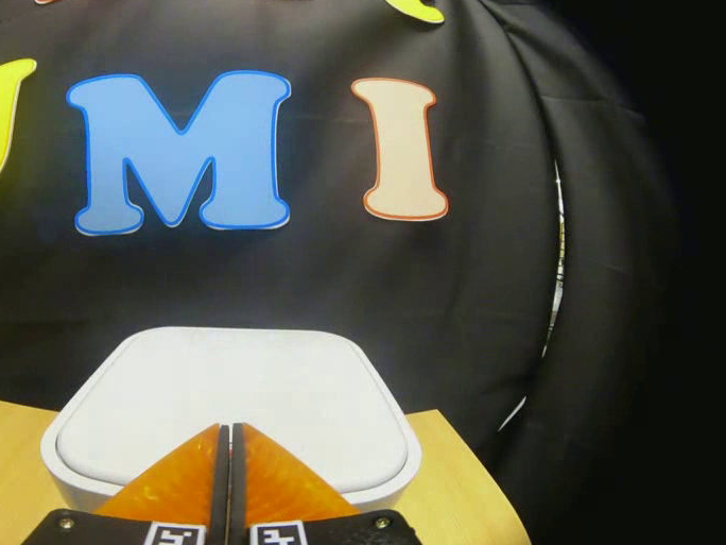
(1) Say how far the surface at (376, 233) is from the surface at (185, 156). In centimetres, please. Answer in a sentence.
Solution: The distance of the surface at (376, 233) from the surface at (185, 156) is about 33.2cm.
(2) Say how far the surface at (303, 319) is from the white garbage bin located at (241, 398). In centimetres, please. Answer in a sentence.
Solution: The distance of the surface at (303, 319) from the white garbage bin located at (241, 398) is about 37.0cm.
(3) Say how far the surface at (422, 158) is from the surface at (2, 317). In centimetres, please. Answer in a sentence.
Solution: The distance of the surface at (422, 158) from the surface at (2, 317) is about 81.0cm.
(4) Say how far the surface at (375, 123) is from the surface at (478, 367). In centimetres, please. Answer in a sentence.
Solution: The distance of the surface at (375, 123) from the surface at (478, 367) is about 58.1cm.
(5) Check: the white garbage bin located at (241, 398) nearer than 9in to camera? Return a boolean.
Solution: true
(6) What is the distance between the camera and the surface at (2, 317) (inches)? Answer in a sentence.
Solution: The camera sees the surface at (2, 317) at a depth of 12.4in.
